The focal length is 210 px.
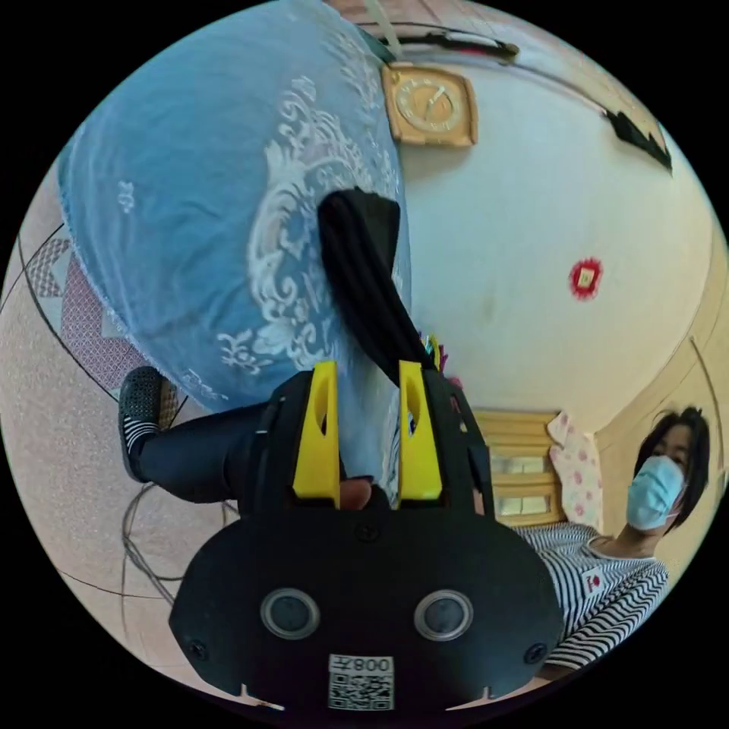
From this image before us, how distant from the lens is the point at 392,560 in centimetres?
4.1

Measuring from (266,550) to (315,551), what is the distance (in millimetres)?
14

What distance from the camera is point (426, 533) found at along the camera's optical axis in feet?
0.152

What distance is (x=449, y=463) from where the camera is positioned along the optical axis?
7.0 centimetres

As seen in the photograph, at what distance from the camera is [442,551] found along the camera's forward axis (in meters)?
0.042

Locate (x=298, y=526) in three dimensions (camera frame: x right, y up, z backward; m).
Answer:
(-0.019, -0.042, -0.047)

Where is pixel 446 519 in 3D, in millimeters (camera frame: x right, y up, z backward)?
(22, -41, -49)

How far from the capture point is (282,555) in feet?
0.132

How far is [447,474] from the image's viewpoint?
0.066m

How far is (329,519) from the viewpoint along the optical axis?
5.0cm

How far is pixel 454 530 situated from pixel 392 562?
0.019 m

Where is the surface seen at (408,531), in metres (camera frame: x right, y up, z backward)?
(0.010, -0.043, -0.047)

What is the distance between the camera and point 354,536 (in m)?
0.046

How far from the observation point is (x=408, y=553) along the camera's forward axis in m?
0.042
